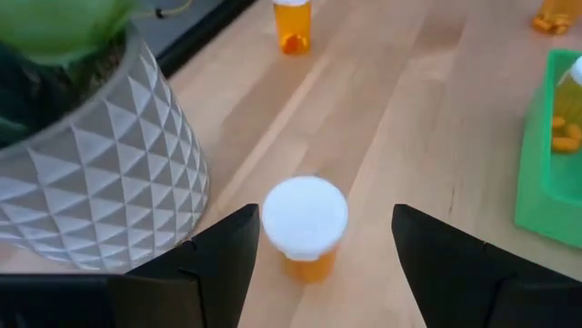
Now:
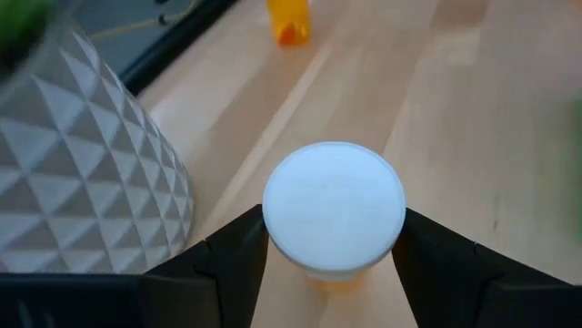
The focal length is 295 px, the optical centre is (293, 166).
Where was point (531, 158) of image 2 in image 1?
[487, 157]
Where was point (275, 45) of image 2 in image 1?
[280, 51]
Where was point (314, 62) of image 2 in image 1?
[316, 67]
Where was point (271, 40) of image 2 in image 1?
[277, 47]
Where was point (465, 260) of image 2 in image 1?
on the gripper
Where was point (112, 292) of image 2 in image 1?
on the gripper
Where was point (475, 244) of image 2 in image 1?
on the gripper
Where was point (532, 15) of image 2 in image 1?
[502, 40]
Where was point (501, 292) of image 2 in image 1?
on the gripper
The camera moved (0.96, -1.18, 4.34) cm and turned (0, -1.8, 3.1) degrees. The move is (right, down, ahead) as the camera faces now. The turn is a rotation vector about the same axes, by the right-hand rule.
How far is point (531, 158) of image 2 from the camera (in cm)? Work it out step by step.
Match in image 1: (487, 157)
Lens distortion: small
With the camera's turn undone = (487, 157) rotated by (0, 1.8, -3.1) degrees = (500, 146)
Shift in x = 500 − 531 = -31 px
Pixels from centre = 500 − 293 = 207 px
Depth = (focal length × move right − pixels from centre × move ahead) / shift = (295 × 0.96 − 207 × 4.34) / (-31) = (283.2 − 898.38) / (-31) = -615.18 / (-31) = 19.8 cm
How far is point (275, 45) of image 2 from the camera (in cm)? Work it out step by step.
Match in image 1: (280, 51)
Lens distortion: small
With the camera's turn undone = (280, 51) rotated by (0, 1.8, -3.1) degrees = (283, 52)
Shift in x = 283 − 275 = 8 px, too small to triangulate
Depth ≈ 31.5 cm
